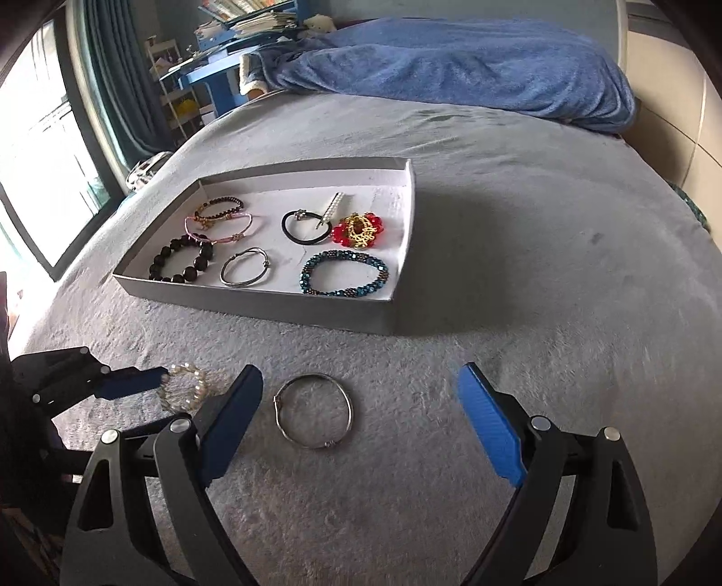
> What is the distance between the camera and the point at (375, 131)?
42.9 cm
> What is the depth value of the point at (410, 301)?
19.3 cm
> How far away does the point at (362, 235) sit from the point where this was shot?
22.7 cm
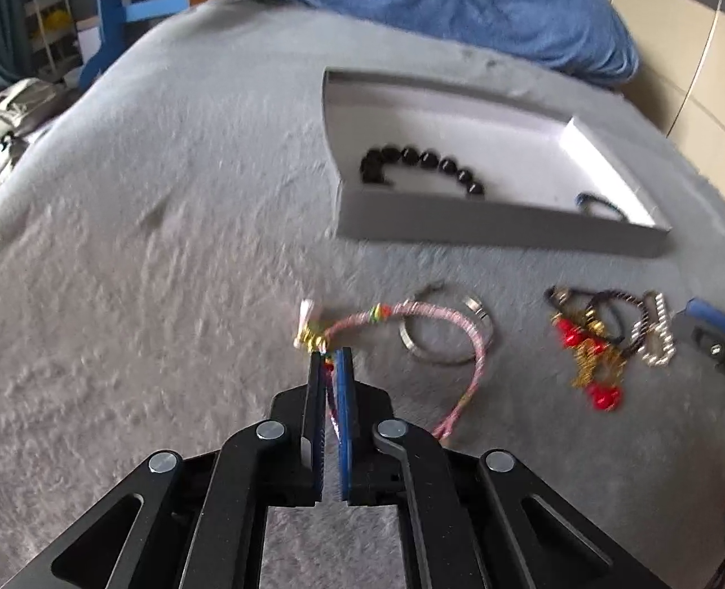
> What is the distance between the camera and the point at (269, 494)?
6.5 cm
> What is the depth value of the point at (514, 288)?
18.5 cm
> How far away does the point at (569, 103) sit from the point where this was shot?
50.3 cm
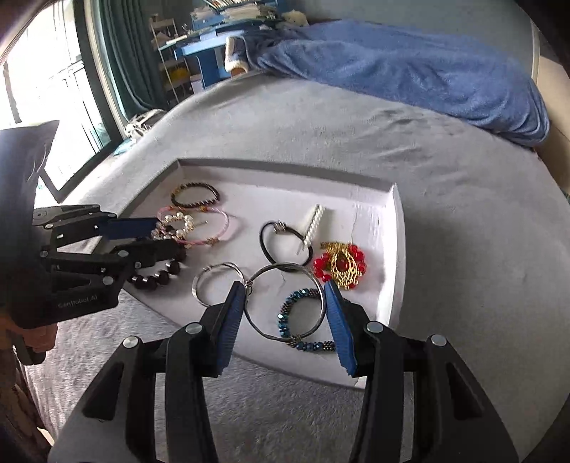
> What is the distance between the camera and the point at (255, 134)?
38.0 cm
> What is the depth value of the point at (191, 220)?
22.2 cm
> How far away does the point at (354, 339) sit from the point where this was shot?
7.0 cm
